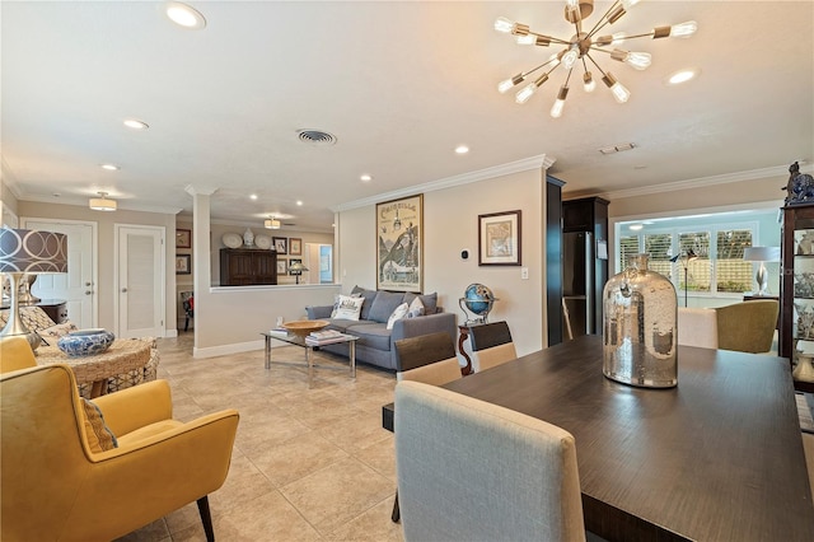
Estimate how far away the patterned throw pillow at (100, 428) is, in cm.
131.1
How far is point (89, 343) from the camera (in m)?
2.04
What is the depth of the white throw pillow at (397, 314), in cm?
455.1
